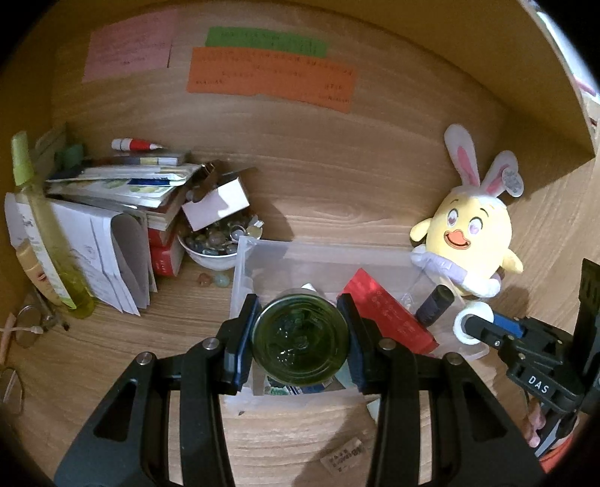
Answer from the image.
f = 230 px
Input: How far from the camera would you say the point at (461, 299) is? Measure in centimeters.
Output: 22.4 cm from the camera.
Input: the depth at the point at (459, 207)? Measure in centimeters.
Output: The point at (459, 207) sits about 29.3 cm away.
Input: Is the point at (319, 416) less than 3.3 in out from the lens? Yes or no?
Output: no
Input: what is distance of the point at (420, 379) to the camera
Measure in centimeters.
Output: Somewhere near 6.2 cm.
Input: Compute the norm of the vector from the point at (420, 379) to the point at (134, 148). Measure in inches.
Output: approx 13.7 in
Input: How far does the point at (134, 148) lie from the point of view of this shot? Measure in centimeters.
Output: I'd estimate 22.4 cm.
